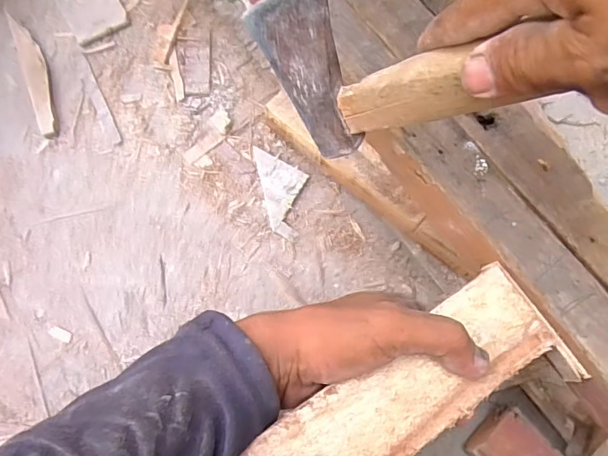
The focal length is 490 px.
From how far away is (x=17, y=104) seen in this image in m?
0.601

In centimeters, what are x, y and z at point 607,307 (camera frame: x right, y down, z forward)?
(18.9, 4.9, 30.2)

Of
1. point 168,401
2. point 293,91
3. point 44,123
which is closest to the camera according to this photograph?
point 168,401

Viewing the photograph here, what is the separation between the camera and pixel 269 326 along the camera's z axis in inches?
10.68

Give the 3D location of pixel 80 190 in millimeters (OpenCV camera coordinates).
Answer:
(-265, -45, 575)

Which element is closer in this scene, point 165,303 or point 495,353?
point 495,353

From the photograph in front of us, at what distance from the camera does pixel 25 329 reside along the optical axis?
52.9 centimetres

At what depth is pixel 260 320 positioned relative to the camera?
0.272 meters

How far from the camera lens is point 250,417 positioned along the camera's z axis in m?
0.256

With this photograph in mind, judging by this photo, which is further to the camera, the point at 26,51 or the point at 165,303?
the point at 26,51

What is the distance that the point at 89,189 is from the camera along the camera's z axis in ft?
1.889

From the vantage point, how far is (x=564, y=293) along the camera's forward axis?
11.90 inches

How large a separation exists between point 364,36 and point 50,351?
452 mm

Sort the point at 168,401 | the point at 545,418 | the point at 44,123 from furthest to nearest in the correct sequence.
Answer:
the point at 44,123
the point at 545,418
the point at 168,401

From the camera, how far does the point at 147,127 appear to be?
59.3 cm

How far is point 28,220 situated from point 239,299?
26.5 centimetres

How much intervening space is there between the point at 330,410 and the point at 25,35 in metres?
0.597

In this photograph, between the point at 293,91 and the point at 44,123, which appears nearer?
the point at 293,91

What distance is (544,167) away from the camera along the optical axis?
49.1 centimetres

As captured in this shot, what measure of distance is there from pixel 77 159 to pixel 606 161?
653 millimetres

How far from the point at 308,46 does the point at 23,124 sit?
47.8 cm

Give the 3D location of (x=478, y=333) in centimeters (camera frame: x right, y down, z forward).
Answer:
(10.6, 6.4, 29.4)

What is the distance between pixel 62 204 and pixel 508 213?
489mm
